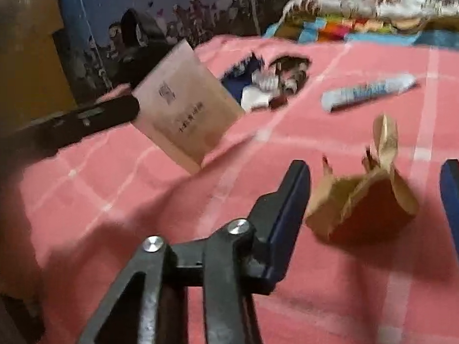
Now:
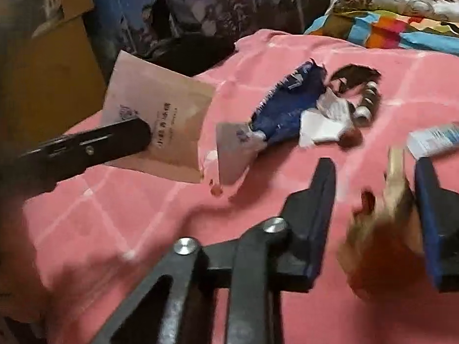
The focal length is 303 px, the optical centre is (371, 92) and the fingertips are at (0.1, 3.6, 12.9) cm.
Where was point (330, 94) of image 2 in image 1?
[264, 73]
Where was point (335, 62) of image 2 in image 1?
[275, 55]
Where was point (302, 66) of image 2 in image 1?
[245, 58]
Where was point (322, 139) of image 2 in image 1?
[257, 105]
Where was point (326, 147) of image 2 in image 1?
[260, 111]
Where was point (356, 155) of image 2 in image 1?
[280, 113]
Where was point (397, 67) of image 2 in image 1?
[328, 56]
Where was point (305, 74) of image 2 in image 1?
[246, 64]
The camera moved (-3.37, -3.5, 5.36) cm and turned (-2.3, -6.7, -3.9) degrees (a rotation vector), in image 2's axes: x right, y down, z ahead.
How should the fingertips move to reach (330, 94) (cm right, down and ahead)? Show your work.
In image 1: (264, 73)
Lens distortion: small
Corrected for the turn = (264, 73) rotated by (2.3, 6.7, 3.9) degrees = (304, 56)
Shift in y = 56 - 94 = -38 px
Pixels from centre = 56 - 92 = -36 px
Depth = (focal length * move down - pixels from centre * move ahead) / shift = (303 * (-3.5) - (-36) * 5.36) / (-38) = (-1060.5 - (-192.96)) / (-38) = -867.54 / (-38) = 22.8 cm
Right of the camera = (x - centre x) * depth / focal length = (330 - 371) * 22.8 / 303 = -3.1 cm
Down from the camera = (y - centre y) * depth / focal length = (94 - 92) * 22.8 / 303 = 0.2 cm
From the fingertips = (right, down, depth) - fingertips = (-3.1, 0.2, 22.8) - (0.1, 3.6, 12.9) = (-3.2, -3.4, 9.9) cm
If I closed now, would that point be between the fingertips? no
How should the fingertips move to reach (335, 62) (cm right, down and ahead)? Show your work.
In image 1: (275, 55)
Lens distortion: small
Corrected for the turn = (275, 55) rotated by (2.3, 6.7, 3.9) degrees = (315, 39)
Shift in y = 39 - 62 = -23 px
Pixels from centre = 39 - 92 = -53 px
Depth = (focal length * move down - pixels from centre * move ahead) / shift = (303 * (-3.5) - (-53) * 5.36) / (-23) = (-1060.5 - (-284.08)) / (-23) = -776.42 / (-23) = 33.8 cm
Right of the camera = (x - centre x) * depth / focal length = (335 - 371) * 33.8 / 303 = -4.0 cm
Down from the camera = (y - centre y) * depth / focal length = (62 - 92) * 33.8 / 303 = -3.3 cm
From the fingertips = (right, down, depth) - fingertips = (-4.0, -3.3, 33.8) - (0.1, 3.6, 12.9) = (-4.1, -6.9, 20.9) cm
If I closed now, would that point be between the fingertips? no
